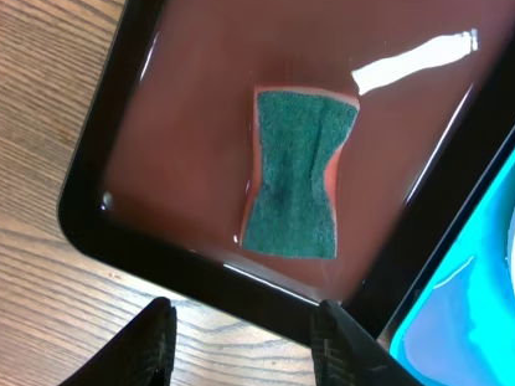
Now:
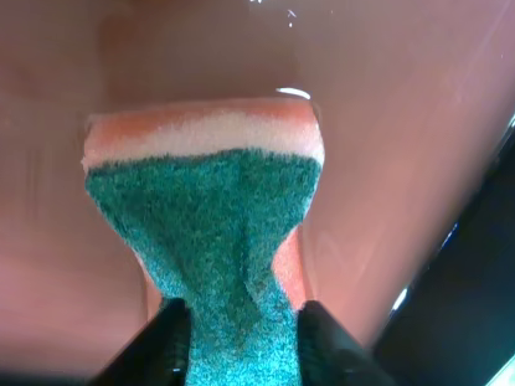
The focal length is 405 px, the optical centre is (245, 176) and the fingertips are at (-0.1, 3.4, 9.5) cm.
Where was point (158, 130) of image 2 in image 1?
[289, 87]
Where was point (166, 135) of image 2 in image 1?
[293, 88]
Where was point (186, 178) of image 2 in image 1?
[301, 100]
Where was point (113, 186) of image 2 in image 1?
[270, 98]
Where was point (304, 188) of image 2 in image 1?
[349, 117]
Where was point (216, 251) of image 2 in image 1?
[305, 139]
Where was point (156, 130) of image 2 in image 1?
[288, 87]
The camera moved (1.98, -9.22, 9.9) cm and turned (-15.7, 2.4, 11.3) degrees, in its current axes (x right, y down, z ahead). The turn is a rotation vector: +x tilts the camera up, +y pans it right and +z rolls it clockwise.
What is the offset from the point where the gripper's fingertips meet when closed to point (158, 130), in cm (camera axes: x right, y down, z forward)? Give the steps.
Same point in image 1: (289, 87)
Lens distortion: small
With the camera's turn undone = (289, 87) rotated by (15.7, -2.4, -11.3) degrees = (244, -45)
Shift in y = -45 - 130 = -175 px
Pixels from centre = -45 - 176 = -221 px
Depth = (focal length * move down - pixels from centre * move ahead) / shift = (405 * (-9.22) - (-221) * 9.9) / (-175) = (-3734.1 - (-2187.9)) / (-175) = -1546.2 / (-175) = 8.8 cm
Right of the camera = (x - centre x) * depth / focal length = (158 - 245) * 8.8 / 405 = -1.9 cm
Down from the camera = (y - centre y) * depth / focal length = (130 - 176) * 8.8 / 405 = -1.0 cm
Offset = (right, down, depth) - fingertips = (-1.9, -1.0, 8.8) - (-0.1, 3.4, 9.5) = (-1.8, -4.4, -0.7) cm
Between the fingers? no
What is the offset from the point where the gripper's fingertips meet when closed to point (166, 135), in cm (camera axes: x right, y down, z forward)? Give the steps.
Same point in image 1: (293, 88)
Lens distortion: small
With the camera's turn undone = (293, 88) rotated by (15.7, -2.4, -11.3) degrees = (248, -45)
Shift in y = -45 - 135 = -180 px
Pixels from centre = -45 - 176 = -221 px
Depth = (focal length * move down - pixels from centre * move ahead) / shift = (405 * (-9.22) - (-221) * 9.9) / (-180) = (-3734.1 - (-2187.9)) / (-180) = -1546.2 / (-180) = 8.6 cm
Right of the camera = (x - centre x) * depth / focal length = (166 - 245) * 8.6 / 405 = -1.7 cm
Down from the camera = (y - centre y) * depth / focal length = (135 - 176) * 8.6 / 405 = -0.9 cm
Offset = (right, down, depth) - fingertips = (-1.7, -0.9, 8.6) - (-0.1, 3.4, 9.5) = (-1.6, -4.3, -0.9) cm
Between the fingers? no
